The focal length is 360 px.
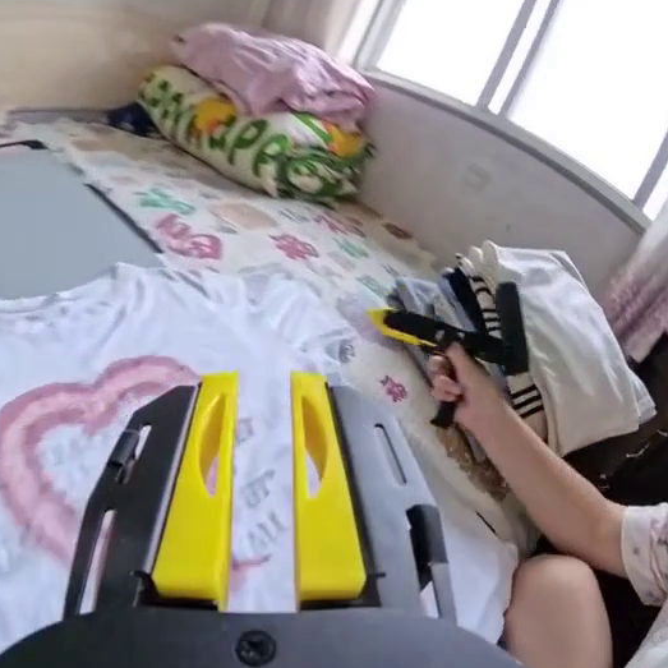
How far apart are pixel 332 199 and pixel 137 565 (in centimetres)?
158.9

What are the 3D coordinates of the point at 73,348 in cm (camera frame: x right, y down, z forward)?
(-31.8, 1.2, 36.5)

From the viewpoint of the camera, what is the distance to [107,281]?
483mm

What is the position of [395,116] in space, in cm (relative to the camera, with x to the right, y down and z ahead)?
(29.6, -93.6, 142.0)

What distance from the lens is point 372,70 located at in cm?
162.8

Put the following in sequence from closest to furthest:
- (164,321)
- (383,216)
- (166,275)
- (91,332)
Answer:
(91,332)
(164,321)
(166,275)
(383,216)

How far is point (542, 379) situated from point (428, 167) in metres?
1.168

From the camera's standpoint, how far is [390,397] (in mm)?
592

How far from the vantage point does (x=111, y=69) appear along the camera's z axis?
1.387 m

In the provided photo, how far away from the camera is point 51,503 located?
22.7cm

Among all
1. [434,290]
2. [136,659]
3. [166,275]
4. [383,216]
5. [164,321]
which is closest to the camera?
[136,659]

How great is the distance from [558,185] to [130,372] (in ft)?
4.803

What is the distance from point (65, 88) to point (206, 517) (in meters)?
2.197

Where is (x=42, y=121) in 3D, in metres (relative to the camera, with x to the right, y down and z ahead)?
(-1.302, -1.063, 1.162)

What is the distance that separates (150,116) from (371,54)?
3.874 feet

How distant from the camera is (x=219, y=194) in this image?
1074 mm

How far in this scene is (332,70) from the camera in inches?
46.98

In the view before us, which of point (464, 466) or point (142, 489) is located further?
point (464, 466)

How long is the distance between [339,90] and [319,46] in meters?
0.433

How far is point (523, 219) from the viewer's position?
1269mm

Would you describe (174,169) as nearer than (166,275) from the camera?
No

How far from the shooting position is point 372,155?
60.44 inches

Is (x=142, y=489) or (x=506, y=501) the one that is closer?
(x=142, y=489)
